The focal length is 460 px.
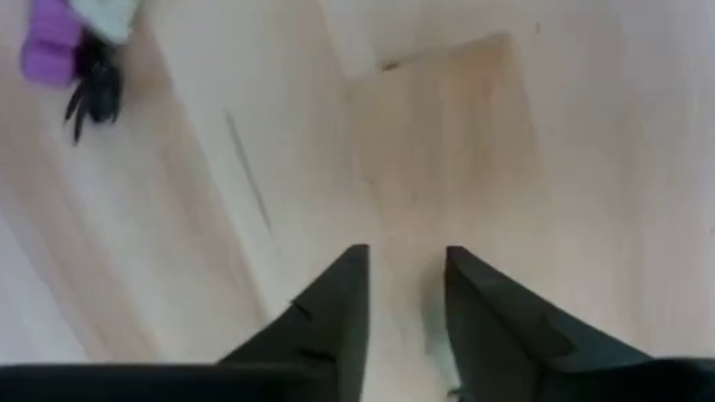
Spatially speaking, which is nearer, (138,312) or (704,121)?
(704,121)

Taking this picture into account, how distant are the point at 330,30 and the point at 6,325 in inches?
6.03

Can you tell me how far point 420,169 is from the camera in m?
0.12

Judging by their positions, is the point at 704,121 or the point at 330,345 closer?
the point at 330,345

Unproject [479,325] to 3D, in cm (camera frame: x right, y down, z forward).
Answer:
(2.2, 2.2, 8.1)

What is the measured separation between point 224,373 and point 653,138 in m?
0.12

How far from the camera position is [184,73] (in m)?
0.12

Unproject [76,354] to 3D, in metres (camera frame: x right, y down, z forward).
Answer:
(-0.099, 0.054, 0.162)

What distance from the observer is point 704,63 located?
0.347ft

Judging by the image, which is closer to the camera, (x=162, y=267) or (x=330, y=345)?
(x=330, y=345)

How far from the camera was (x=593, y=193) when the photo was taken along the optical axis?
0.12 meters

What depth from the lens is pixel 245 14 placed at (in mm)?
118

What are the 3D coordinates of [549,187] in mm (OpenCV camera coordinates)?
(52, -4, 120)

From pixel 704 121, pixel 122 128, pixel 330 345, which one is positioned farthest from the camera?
pixel 122 128

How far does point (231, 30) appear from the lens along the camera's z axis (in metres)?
0.12

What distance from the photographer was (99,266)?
5.87 inches

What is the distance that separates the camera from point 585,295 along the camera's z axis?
0.13m

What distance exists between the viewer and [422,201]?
12.7 centimetres

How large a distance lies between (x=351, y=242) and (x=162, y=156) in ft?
0.20

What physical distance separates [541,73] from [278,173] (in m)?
0.07

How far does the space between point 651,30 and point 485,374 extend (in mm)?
90

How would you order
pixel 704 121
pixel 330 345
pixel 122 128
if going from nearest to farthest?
pixel 330 345, pixel 704 121, pixel 122 128

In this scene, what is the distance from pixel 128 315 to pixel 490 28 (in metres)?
0.14
